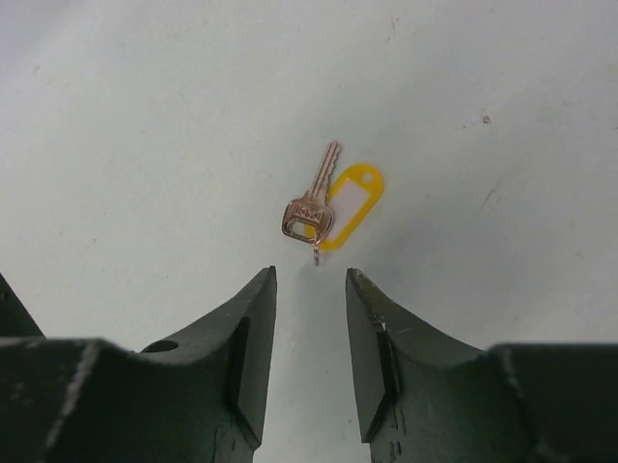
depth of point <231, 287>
approx. 19.3 centimeters
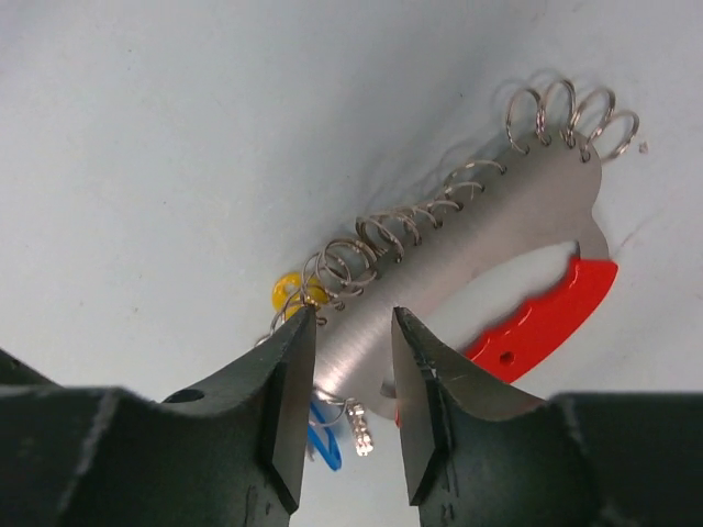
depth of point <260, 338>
approx. 19.1 centimeters
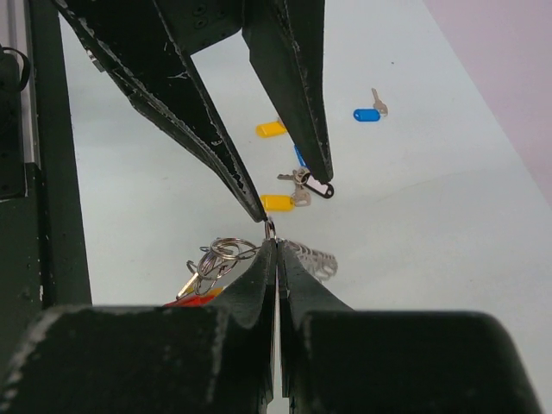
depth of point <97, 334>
approx. 3.3 centimeters
